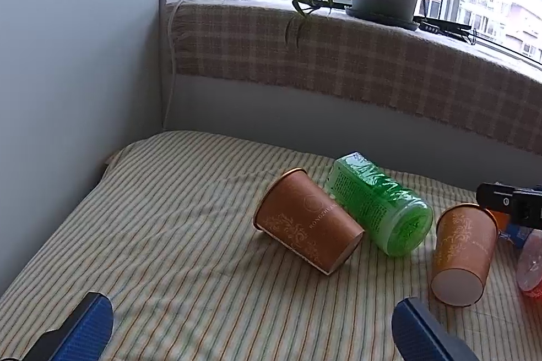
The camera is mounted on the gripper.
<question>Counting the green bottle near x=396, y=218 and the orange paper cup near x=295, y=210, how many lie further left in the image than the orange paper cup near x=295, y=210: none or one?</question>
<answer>None.</answer>
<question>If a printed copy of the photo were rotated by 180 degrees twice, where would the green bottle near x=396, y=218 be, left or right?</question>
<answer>Right.</answer>
